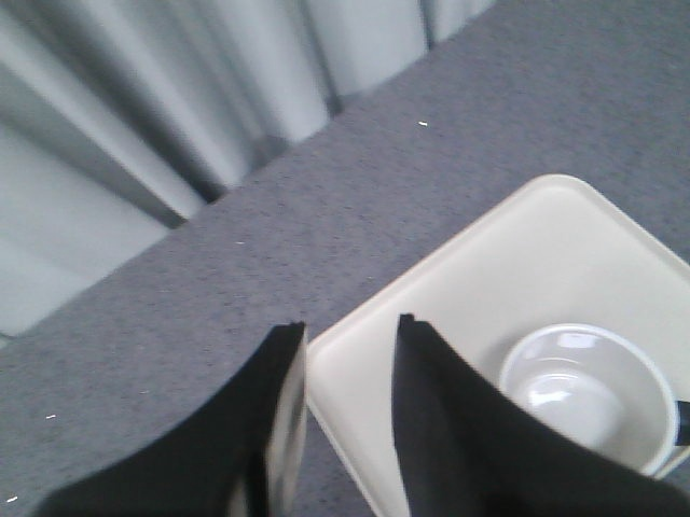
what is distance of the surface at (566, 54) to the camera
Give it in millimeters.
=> 533 mm.
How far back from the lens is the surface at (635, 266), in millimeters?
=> 418 mm.
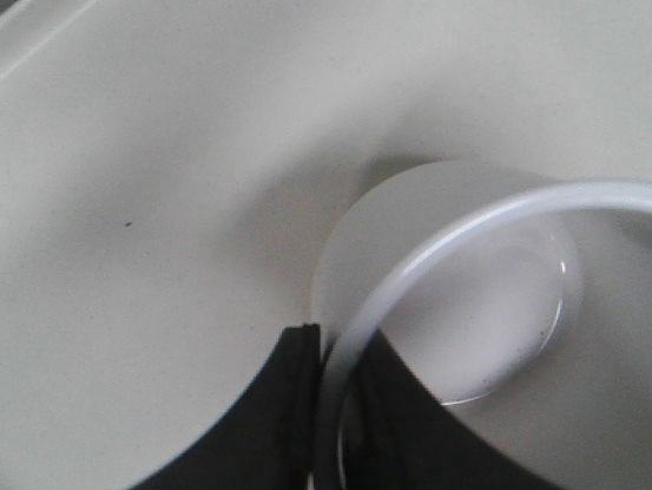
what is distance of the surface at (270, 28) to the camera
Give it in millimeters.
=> 188 mm.
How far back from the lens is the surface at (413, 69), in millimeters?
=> 193 mm.
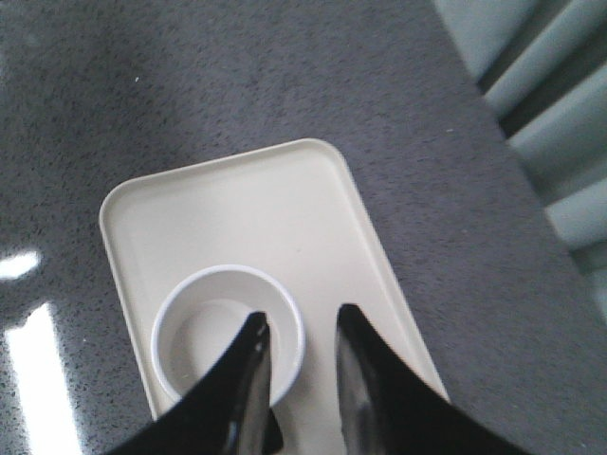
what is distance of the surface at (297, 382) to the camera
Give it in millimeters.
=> 370 mm.
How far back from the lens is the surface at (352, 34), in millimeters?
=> 522 mm.
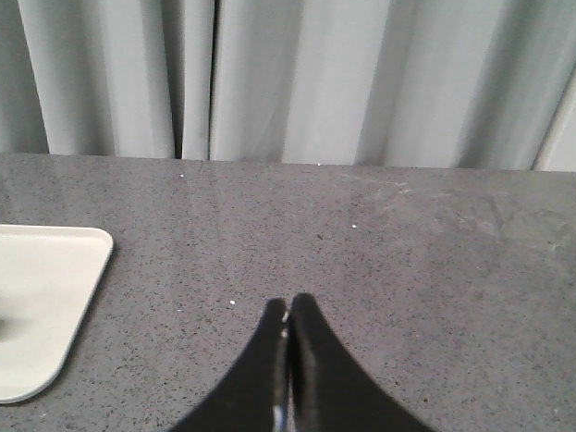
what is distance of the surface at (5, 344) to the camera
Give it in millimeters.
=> 417 mm.
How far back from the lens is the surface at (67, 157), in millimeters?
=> 705 mm.
